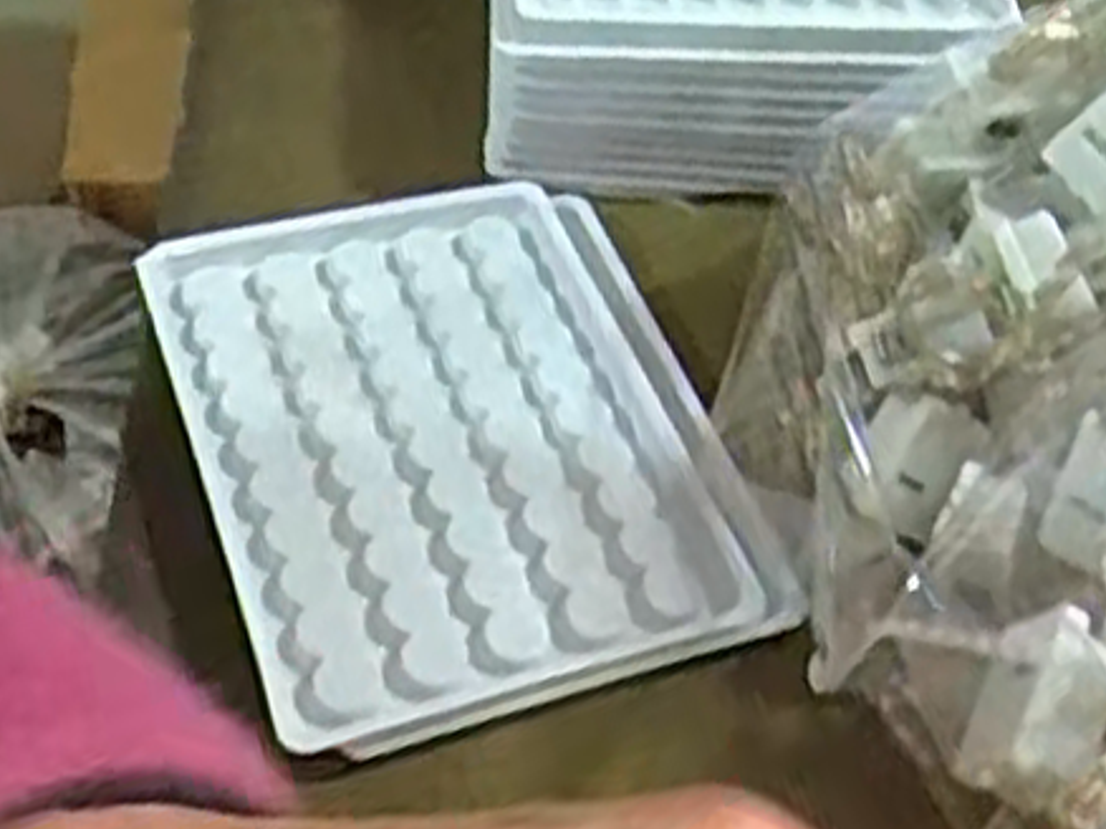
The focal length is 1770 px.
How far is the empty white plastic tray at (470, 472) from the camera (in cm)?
37.2
